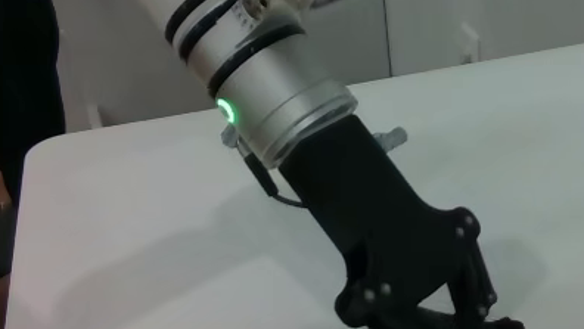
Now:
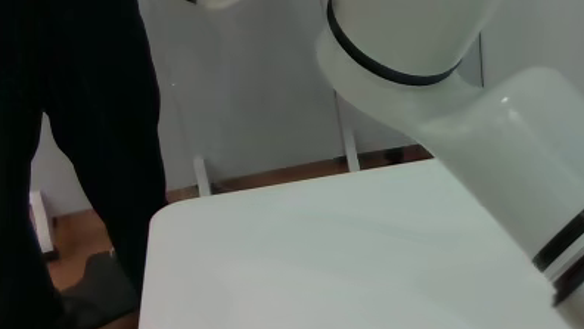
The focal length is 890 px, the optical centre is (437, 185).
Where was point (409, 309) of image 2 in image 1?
[290, 232]
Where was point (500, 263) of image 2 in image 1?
hidden
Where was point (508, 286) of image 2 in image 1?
hidden
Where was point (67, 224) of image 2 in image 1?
out of view
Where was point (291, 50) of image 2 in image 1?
out of view
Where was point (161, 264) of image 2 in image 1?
[34, 198]
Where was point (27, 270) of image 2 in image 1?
out of view
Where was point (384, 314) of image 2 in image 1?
[264, 239]
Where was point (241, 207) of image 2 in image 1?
[119, 140]
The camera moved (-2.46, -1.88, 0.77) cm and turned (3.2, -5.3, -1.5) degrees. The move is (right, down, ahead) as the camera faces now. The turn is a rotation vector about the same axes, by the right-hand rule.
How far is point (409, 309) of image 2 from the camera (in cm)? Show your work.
Match in image 1: (290, 232)
Lens distortion: small
With the camera's turn undone = (290, 232) rotated by (-3.2, 5.3, 1.5) degrees = (371, 279)
Shift in x = 371 - 409 = -38 px
Pixels from centre = 371 - 437 = -66 px
Depth = (focal length · move right - pixels from centre · move ahead) / shift = (890 · (-2.46) - (-66) · 0.77) / (-38) = (-2189.4 - (-50.82)) / (-38) = -2138.58 / (-38) = 56.3 cm
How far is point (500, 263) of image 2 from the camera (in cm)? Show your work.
Match in image 1: hidden, so can't triangulate
Depth by eye ≈ 61.4 cm
